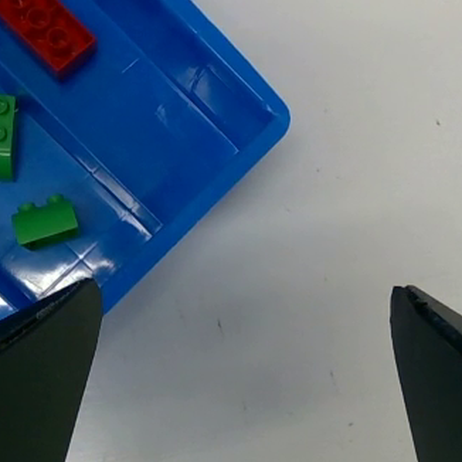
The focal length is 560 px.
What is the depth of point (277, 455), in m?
0.37
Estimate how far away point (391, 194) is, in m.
0.41
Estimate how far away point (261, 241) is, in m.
0.38
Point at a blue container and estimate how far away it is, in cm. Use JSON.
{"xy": [146, 135], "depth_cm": 35.9}
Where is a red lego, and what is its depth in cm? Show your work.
Position in the image: (20, 0)
Edges: (20, 36), (56, 0)
Size in the image = √((56 - 20)² + (36 - 0)²) = 51 px
Real size ≈ 3.1 cm
Distance from the camera = focal length · real size / size in the image = 560 · 3.1 / 51 = 34.0 cm
